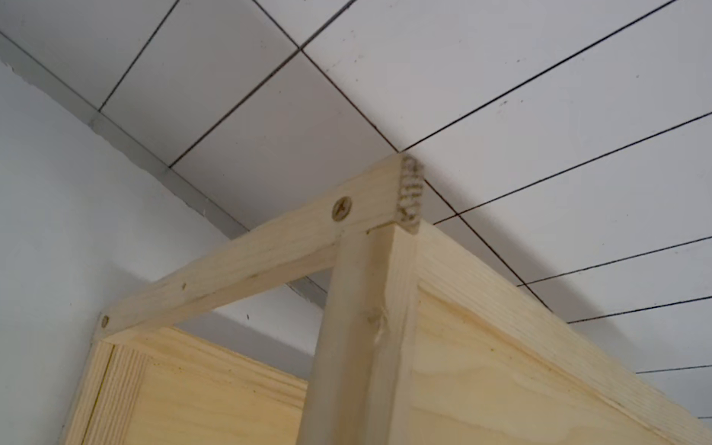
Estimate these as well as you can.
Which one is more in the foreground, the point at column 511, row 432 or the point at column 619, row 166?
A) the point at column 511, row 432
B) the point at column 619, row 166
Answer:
A
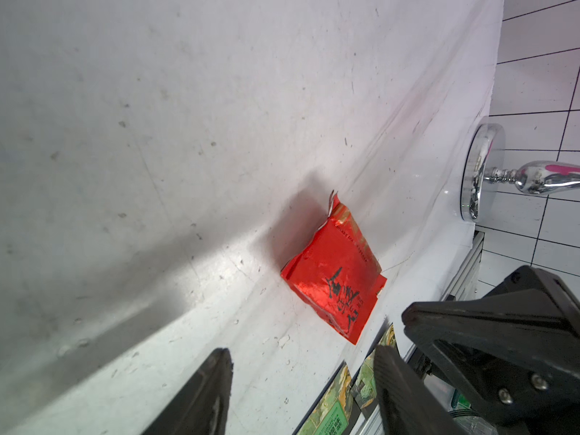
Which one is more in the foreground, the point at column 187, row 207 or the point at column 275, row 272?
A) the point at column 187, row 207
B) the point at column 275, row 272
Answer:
A
